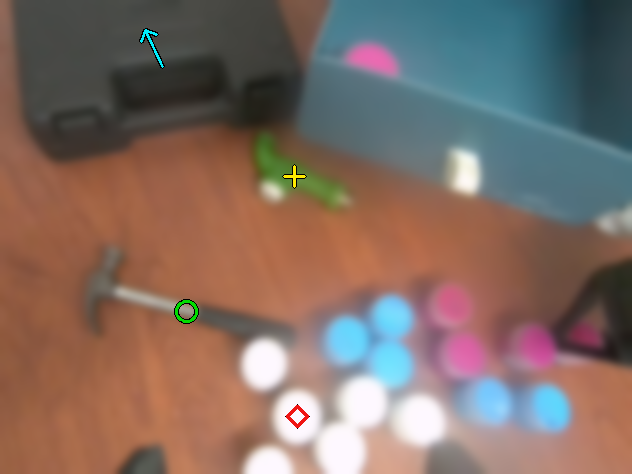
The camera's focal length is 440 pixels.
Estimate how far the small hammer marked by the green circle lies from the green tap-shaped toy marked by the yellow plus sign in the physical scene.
0.144 meters

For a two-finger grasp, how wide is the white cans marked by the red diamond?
0.036 meters

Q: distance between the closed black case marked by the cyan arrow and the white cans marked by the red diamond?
0.324 meters

